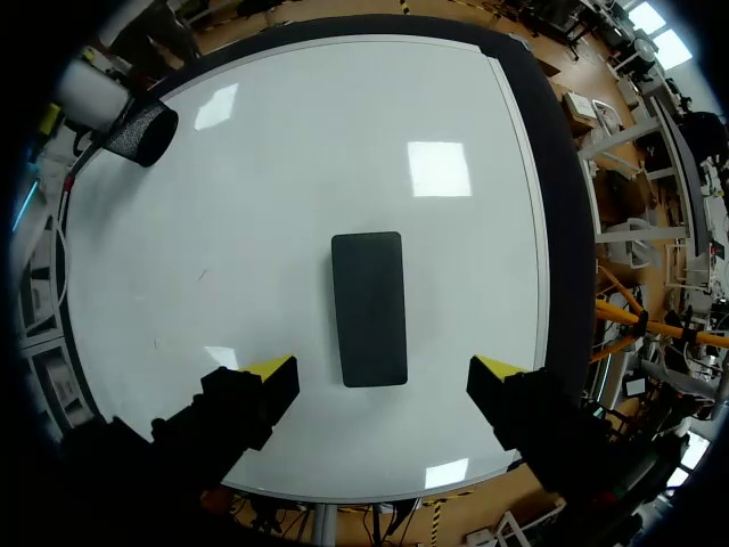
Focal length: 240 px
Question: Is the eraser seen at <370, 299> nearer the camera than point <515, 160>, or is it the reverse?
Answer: The eraser seen at <370, 299>.

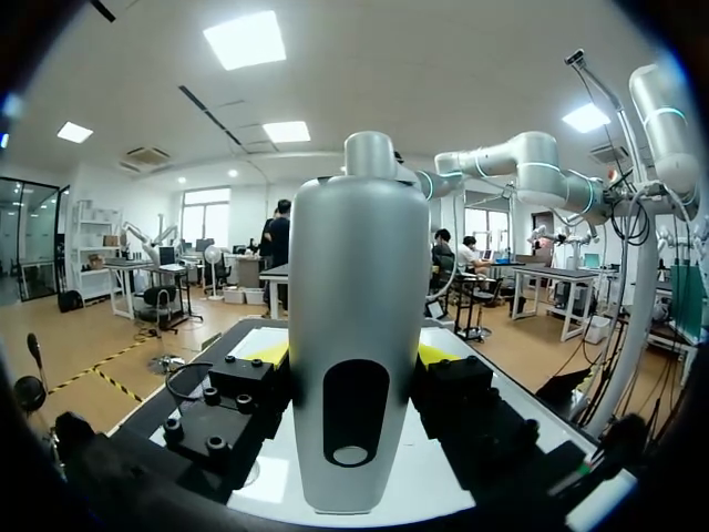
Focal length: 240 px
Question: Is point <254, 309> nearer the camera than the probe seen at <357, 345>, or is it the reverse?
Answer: The probe seen at <357, 345>.

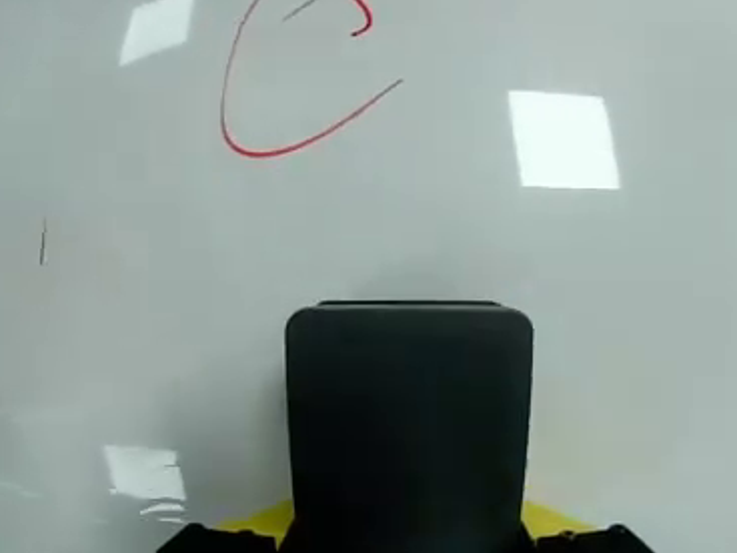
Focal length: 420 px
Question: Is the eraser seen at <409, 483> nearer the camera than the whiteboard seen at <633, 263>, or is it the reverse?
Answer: The eraser.

